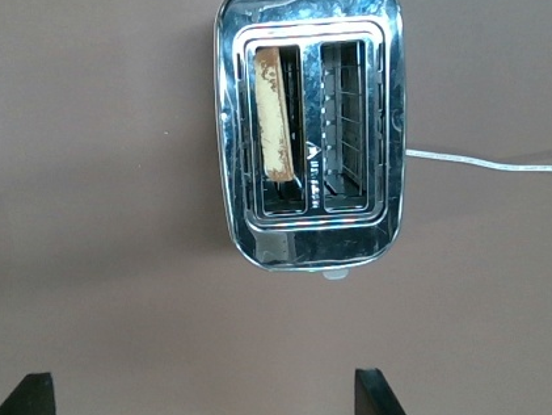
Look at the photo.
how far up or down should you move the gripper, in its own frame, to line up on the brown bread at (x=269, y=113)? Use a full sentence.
The up/down offset of the brown bread at (x=269, y=113) from the tool axis, in the gripper's own frame, is 9.6 cm up.
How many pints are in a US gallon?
Eight pints
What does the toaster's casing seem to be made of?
It seems to be made of shiny metal.
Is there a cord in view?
Yes, a pale cord runs off to the right.
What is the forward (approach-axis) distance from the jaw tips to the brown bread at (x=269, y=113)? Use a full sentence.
The brown bread at (x=269, y=113) lies ahead of the gripper tips, along the gripper axis, by 26.1 cm.
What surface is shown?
A plain greyish-brown surface
